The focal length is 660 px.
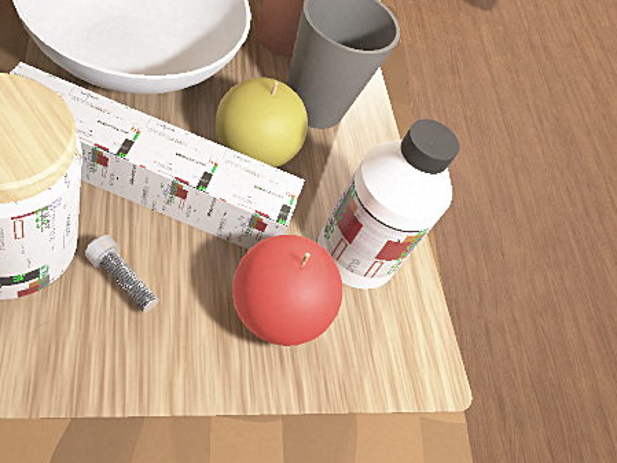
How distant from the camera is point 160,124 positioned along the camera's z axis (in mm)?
424

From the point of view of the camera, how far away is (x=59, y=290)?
0.384 metres

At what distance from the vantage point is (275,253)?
0.375 metres

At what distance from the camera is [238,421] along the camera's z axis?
37.7cm

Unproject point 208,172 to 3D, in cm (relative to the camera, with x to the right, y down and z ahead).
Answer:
(-6.4, -3.8, 41.4)

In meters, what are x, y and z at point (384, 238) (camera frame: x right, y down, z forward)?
(0.045, 0.004, 0.402)

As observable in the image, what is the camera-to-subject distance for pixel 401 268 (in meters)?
0.471

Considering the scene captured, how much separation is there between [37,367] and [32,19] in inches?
9.97

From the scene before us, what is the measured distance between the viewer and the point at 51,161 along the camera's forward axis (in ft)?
0.994

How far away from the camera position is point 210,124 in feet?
1.612

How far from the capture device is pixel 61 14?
19.35 inches

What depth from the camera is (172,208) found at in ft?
1.398

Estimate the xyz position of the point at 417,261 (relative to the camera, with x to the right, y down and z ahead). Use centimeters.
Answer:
(7.7, 2.1, 47.9)

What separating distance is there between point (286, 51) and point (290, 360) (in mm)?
276
